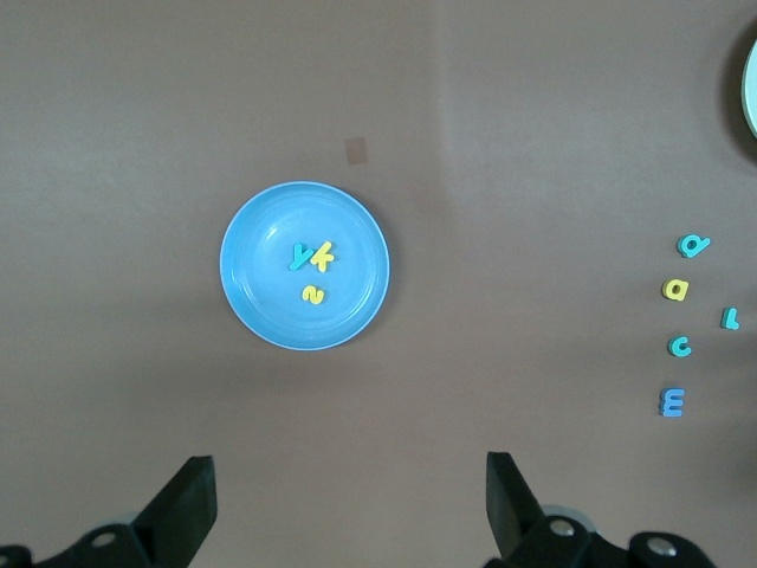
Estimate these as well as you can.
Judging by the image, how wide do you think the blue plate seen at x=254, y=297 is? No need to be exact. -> 20 centimeters
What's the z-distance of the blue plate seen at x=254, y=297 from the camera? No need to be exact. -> 55 centimeters
